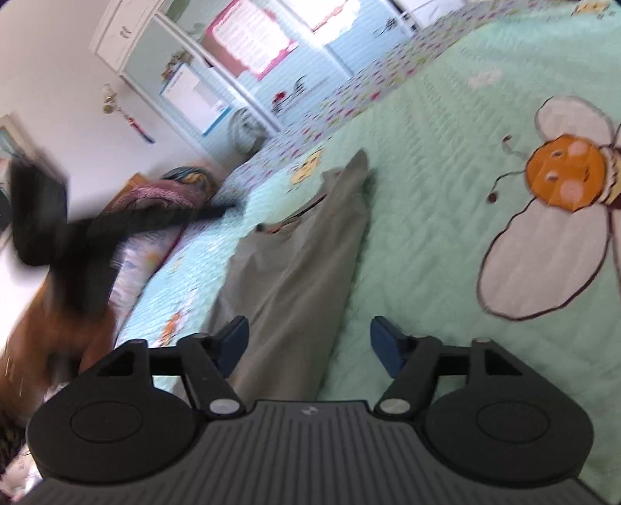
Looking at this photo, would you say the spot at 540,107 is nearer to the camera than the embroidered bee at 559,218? No.
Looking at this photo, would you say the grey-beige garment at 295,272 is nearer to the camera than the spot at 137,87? Yes.
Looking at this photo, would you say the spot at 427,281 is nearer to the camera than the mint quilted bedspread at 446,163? Yes.
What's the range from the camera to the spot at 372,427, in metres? 0.053 metres.
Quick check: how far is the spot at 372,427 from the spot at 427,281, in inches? 4.4 inches.
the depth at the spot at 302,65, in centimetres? 175.0 centimetres.
